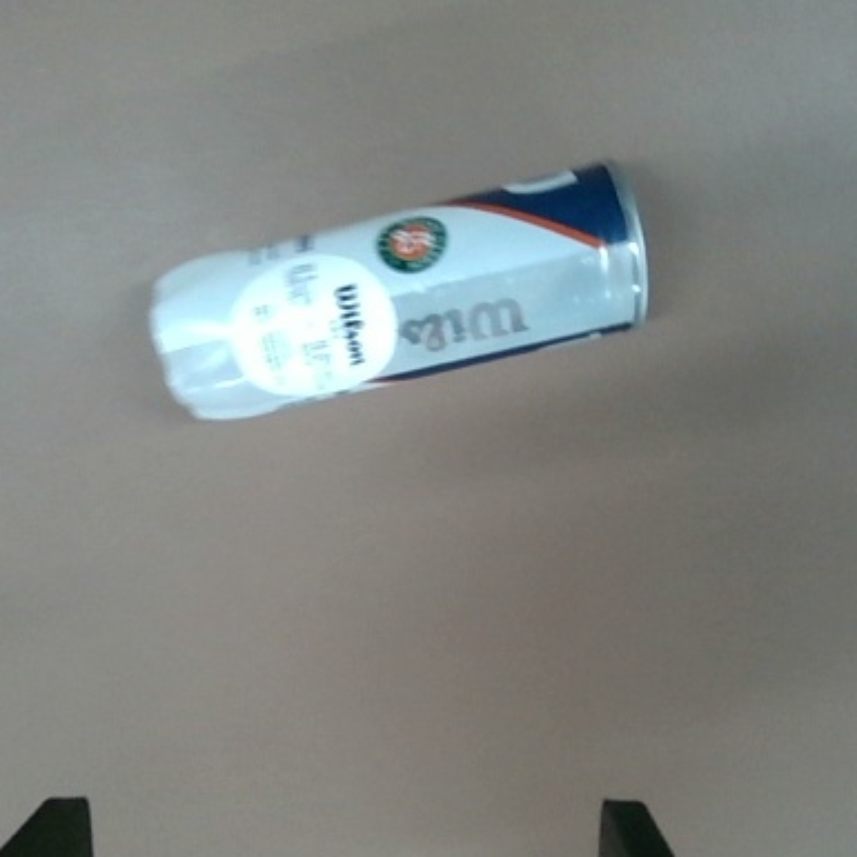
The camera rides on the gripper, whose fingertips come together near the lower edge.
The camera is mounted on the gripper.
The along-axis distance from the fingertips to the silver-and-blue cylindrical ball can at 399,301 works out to 21.1 cm.
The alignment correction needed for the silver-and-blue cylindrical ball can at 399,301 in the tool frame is 0.9 cm right and 13.8 cm up.
